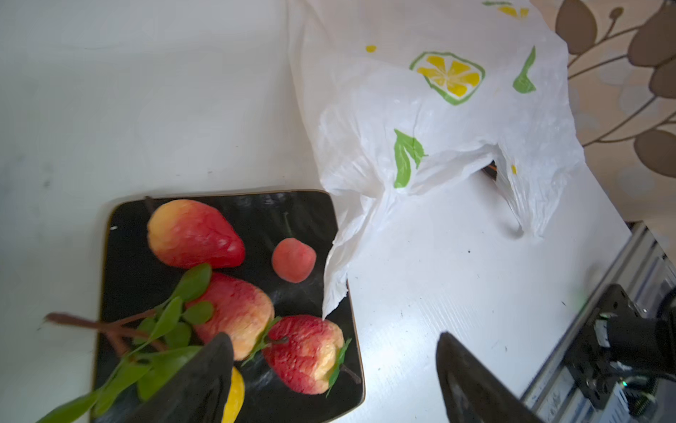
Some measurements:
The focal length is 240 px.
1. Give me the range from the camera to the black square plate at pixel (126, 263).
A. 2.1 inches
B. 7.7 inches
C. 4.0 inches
B.
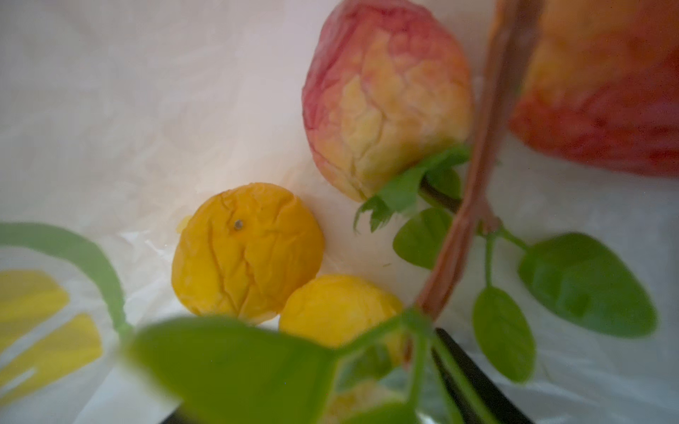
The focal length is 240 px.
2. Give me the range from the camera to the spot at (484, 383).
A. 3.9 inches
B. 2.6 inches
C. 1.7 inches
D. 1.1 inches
B.
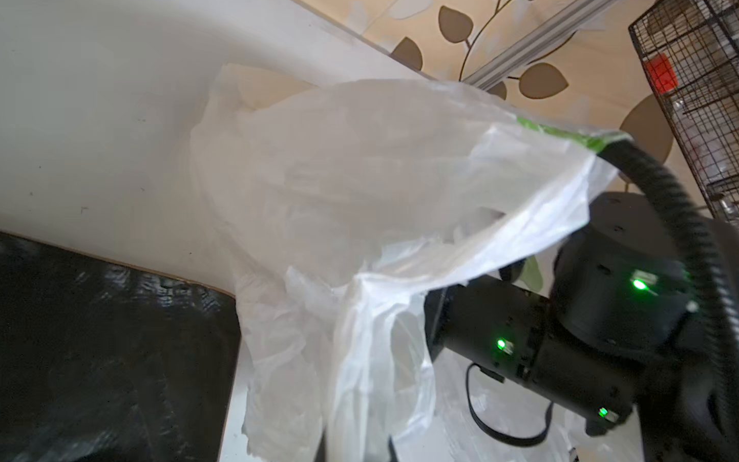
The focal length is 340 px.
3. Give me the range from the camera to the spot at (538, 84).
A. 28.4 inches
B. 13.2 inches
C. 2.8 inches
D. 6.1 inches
A.
